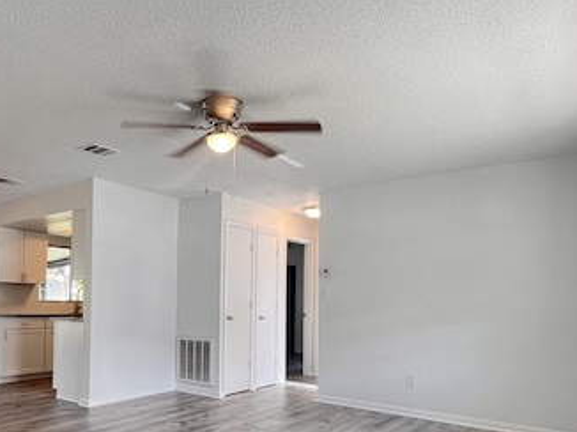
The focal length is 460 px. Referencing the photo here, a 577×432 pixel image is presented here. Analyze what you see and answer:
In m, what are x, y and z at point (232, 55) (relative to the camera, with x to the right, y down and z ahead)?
(-0.33, -0.84, 2.67)

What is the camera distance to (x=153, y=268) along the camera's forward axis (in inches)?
224

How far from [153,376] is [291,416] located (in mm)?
1961

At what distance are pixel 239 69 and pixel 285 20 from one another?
0.49 meters

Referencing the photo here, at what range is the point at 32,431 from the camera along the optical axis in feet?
11.7

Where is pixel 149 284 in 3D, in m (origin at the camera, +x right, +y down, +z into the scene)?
(-1.79, 0.88, 5.59)

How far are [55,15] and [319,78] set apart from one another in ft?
4.92

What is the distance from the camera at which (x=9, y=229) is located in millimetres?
6278

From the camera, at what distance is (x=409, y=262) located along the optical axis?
17.0 ft

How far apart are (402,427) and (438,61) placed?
10.6 feet

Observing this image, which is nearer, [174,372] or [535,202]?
[535,202]

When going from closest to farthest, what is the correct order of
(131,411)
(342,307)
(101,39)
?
(101,39) → (131,411) → (342,307)

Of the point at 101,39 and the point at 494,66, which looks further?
the point at 494,66

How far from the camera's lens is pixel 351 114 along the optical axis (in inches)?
140

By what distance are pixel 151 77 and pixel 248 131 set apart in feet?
2.66

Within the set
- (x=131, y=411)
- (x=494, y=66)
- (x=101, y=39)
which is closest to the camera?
(x=101, y=39)

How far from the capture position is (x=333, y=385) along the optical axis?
5.32 metres

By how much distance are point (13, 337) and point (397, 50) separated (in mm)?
6203

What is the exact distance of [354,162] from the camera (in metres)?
4.70

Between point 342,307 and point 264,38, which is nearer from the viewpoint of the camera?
point 264,38

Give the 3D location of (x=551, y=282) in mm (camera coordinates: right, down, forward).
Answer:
(2285, 655, 4573)

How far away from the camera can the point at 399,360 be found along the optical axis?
198 inches

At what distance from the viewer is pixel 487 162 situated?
4869 mm
